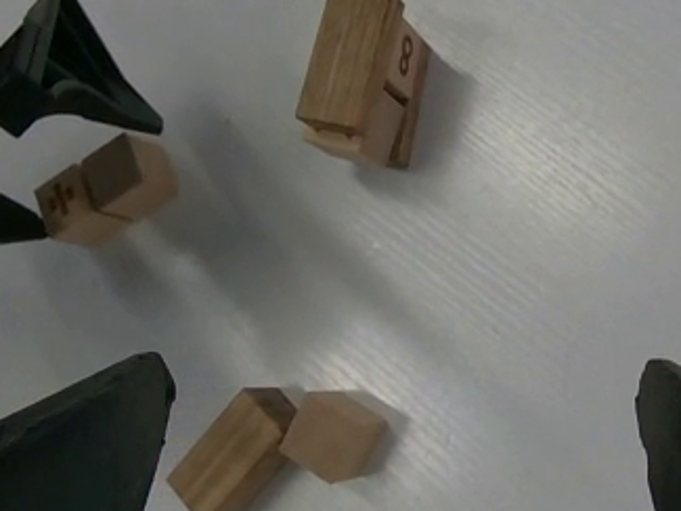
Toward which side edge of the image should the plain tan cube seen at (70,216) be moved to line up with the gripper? Right.
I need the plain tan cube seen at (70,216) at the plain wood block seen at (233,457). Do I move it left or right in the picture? Right.
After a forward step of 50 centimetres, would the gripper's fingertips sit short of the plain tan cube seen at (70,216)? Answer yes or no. No.
